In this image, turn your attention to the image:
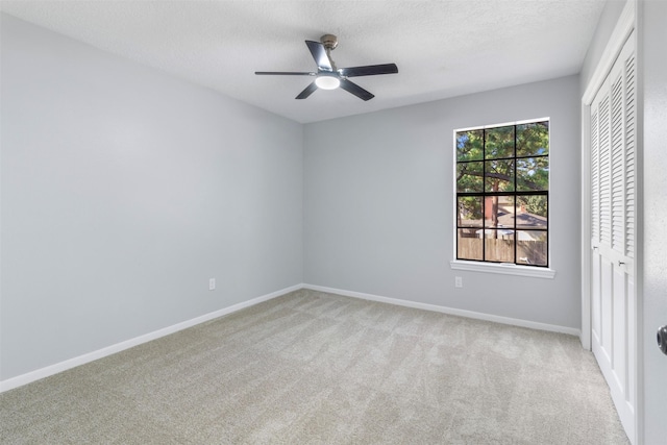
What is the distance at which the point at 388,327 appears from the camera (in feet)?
10.8

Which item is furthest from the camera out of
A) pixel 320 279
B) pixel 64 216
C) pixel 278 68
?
pixel 320 279

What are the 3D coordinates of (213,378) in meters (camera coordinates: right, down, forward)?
(-0.89, 1.15, 2.31)

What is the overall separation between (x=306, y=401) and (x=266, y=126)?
3388 mm

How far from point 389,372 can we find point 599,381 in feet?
4.84

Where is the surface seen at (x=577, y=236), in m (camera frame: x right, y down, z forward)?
(2.38, 0.13, 3.06)

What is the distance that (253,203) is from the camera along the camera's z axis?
410 centimetres

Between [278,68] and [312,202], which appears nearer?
[278,68]

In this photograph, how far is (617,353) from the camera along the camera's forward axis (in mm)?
1971

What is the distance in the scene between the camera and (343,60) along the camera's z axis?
9.22 feet

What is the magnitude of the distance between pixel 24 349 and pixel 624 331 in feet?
12.8

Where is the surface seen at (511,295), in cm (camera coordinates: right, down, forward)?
(192, 79, 339)

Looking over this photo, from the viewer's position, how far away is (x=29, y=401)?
204 cm

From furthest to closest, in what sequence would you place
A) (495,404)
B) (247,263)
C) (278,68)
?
1. (247,263)
2. (278,68)
3. (495,404)

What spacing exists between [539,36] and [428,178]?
1732 mm

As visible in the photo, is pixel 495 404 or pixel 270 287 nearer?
pixel 495 404

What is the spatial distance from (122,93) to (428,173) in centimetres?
324

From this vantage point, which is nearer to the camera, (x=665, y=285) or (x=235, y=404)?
(x=665, y=285)

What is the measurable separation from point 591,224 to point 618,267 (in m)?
1.01

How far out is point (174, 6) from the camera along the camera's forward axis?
2.07m

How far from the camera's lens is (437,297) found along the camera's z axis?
150 inches

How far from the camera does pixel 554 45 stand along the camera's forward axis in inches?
98.8

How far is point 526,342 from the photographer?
293 centimetres
